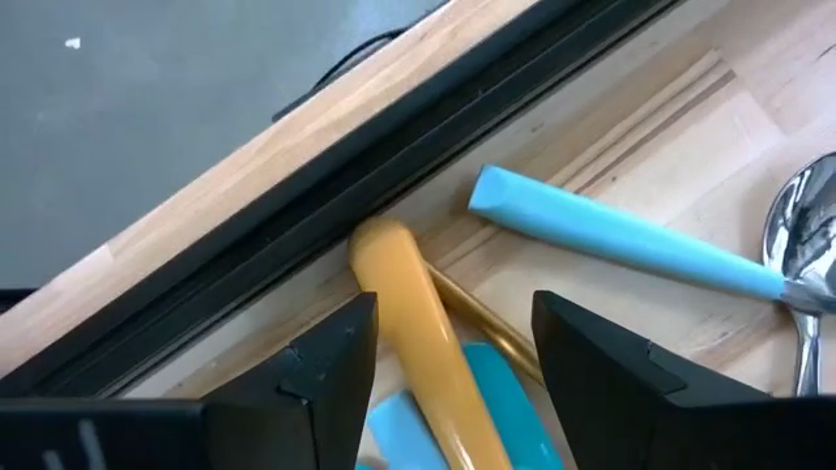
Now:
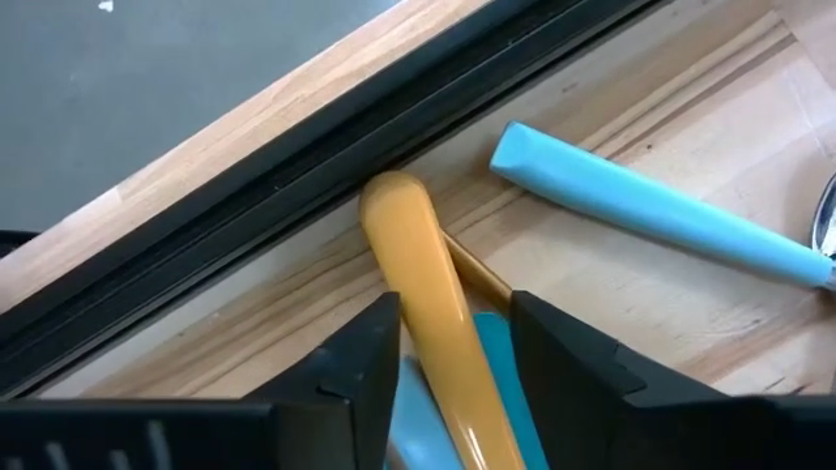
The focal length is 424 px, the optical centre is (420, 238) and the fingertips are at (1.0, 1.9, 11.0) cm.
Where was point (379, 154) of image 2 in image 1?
[365, 203]
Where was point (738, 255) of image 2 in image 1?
[702, 274]
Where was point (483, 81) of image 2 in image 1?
[458, 130]
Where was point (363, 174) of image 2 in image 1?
[350, 222]
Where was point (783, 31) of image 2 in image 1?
[723, 69]
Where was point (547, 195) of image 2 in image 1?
[524, 229]
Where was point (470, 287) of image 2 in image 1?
[459, 318]
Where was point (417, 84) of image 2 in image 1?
[395, 136]
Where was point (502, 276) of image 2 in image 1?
[490, 306]
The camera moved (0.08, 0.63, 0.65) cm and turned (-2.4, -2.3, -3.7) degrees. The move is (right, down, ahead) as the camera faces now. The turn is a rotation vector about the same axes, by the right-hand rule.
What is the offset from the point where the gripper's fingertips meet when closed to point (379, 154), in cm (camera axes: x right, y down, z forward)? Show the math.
Match in image 1: (365, 203)
Lens distortion: small
Corrected for the turn = (365, 203) rotated by (2.4, 2.3, 3.7) degrees = (385, 182)
Shift in y = 182 - 154 = 28 px
Pixels from centre = 182 - 238 = -56 px
Depth = (focal length * move down - pixels from centre * move ahead) / shift = (424 * 0.63 - (-56) * 0.65) / 28 = (267.12 - (-36.4)) / 28 = 303.52 / 28 = 10.8 cm
Right of the camera = (x - centre x) * depth / focal length = (379 - 420) * 10.8 / 424 = -1.0 cm
Down from the camera = (y - centre y) * depth / focal length = (154 - 238) * 10.8 / 424 = -2.1 cm
From the fingertips = (right, down, depth) - fingertips = (-1.0, -2.1, 10.8) - (1.0, 1.9, 11.0) = (-2.0, -4.0, -0.2) cm
Between the fingers? no
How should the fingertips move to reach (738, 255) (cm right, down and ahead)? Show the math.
Match in image 1: (702, 274)
Lens distortion: small
Corrected for the turn = (702, 274) rotated by (2.4, 2.3, 3.7) degrees = (724, 276)
Shift in y = 276 - 255 = 21 px
Pixels from centre = 276 - 238 = 38 px
Depth = (focal length * move down - pixels from centre * move ahead) / shift = (424 * 0.63 - 38 * 0.65) / 21 = (267.12 - 24.7) / 21 = 242.42 / 21 = 11.5 cm
Right of the camera = (x - centre x) * depth / focal length = (738 - 420) * 11.5 / 424 = 8.6 cm
Down from the camera = (y - centre y) * depth / focal length = (255 - 238) * 11.5 / 424 = 0.5 cm
From the fingertips = (right, down, depth) - fingertips = (8.6, 0.5, 11.5) - (1.0, 1.9, 11.0) = (7.6, -1.4, 0.5) cm
Between the fingers? no
